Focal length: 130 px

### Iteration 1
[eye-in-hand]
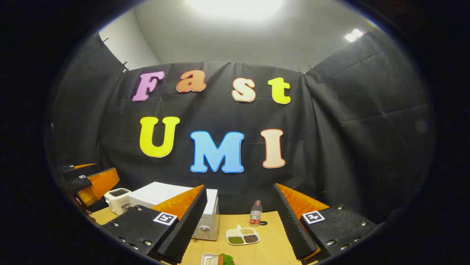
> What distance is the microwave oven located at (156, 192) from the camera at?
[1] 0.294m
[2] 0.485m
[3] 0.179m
2
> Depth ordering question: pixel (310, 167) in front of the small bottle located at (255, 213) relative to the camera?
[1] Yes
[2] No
2
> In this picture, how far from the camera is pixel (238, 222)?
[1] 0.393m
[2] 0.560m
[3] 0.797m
2

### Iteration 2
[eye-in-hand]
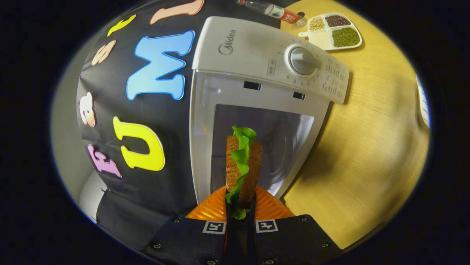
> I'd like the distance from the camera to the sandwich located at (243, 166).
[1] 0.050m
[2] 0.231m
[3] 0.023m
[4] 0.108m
4
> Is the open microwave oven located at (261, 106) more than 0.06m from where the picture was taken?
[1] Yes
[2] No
1
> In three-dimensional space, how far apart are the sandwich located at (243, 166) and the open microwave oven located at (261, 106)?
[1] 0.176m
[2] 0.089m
2
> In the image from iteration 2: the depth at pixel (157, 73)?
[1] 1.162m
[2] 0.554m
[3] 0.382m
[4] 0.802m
3
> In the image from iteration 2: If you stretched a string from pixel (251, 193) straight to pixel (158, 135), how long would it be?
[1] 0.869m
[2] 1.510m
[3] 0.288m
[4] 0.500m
4

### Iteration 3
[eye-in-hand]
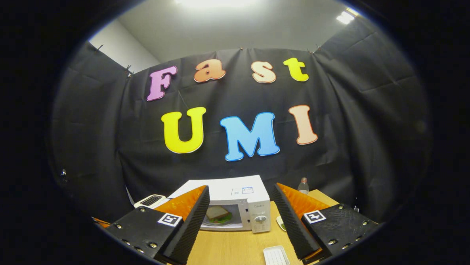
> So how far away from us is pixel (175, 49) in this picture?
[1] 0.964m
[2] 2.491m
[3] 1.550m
3

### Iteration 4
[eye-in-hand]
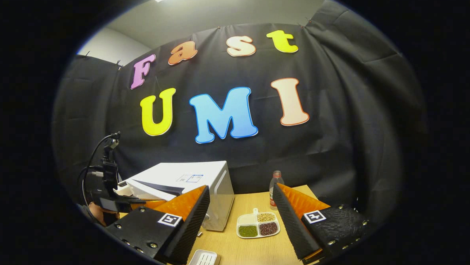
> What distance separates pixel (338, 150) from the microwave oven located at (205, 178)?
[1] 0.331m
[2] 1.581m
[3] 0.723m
3
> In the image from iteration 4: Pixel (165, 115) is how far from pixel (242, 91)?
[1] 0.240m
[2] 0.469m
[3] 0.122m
2
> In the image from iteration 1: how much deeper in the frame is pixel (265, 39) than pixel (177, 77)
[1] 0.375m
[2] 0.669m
2
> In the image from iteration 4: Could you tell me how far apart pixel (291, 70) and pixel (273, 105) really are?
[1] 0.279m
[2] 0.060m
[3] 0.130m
1
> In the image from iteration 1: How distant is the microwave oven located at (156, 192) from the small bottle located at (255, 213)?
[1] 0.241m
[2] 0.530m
2
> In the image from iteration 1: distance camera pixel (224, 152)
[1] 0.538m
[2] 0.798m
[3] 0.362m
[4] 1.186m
2
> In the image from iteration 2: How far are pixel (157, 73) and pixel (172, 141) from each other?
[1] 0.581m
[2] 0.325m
2
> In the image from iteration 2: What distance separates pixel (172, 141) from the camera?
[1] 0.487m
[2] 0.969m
1
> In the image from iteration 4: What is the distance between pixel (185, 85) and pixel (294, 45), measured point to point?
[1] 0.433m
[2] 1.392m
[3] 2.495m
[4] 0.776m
4
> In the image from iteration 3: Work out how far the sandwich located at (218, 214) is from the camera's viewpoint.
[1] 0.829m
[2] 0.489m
2
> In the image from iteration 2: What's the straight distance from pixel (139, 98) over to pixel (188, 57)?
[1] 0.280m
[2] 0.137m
1
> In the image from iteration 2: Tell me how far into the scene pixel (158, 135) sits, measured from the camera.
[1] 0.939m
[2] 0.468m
2
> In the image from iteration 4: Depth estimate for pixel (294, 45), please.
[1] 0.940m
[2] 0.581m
2
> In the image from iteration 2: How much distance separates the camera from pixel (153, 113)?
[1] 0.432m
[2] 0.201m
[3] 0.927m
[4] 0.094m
1
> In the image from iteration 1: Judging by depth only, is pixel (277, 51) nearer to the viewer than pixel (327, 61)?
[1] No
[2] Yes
1
